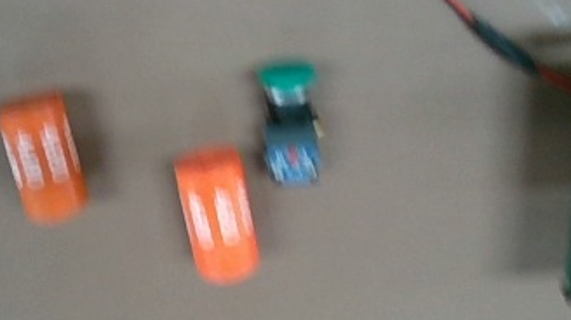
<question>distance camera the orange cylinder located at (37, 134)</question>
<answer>17.4 inches</answer>
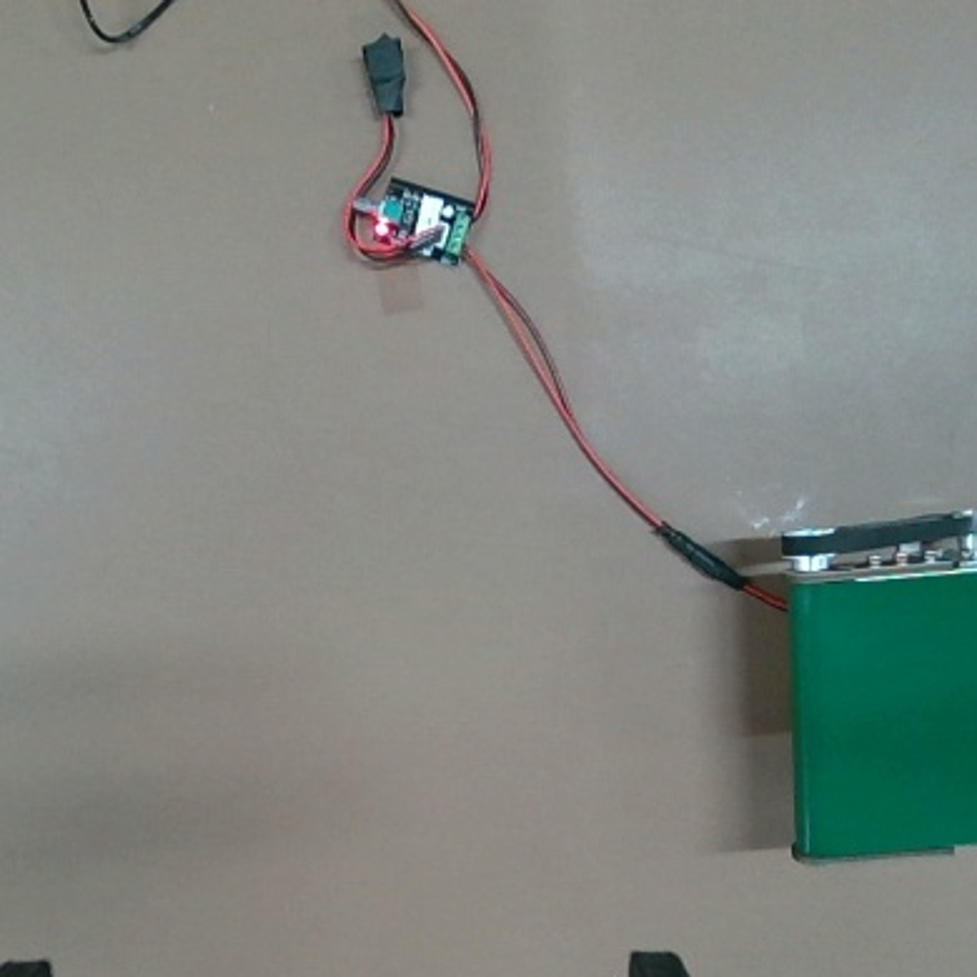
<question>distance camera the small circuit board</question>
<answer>20.7 inches</answer>
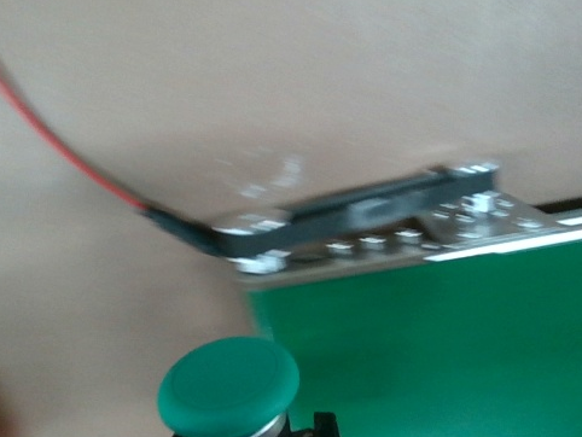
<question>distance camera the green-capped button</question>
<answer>5.2 inches</answer>
